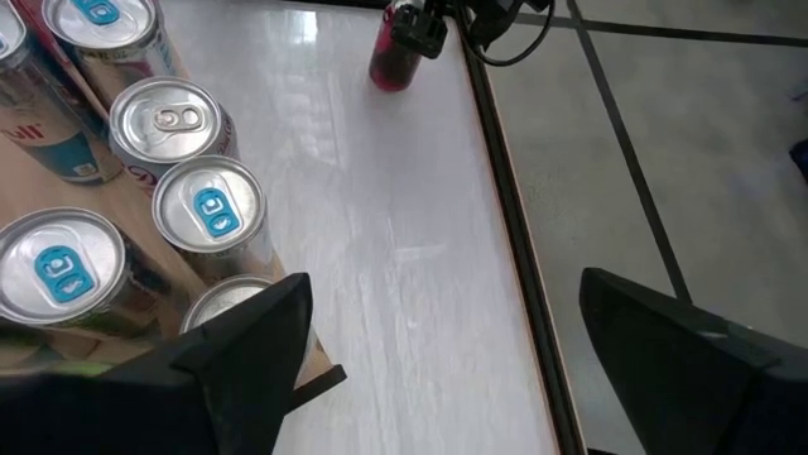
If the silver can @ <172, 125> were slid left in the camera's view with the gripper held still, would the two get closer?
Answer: no
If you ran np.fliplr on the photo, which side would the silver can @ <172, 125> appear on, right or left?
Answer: right
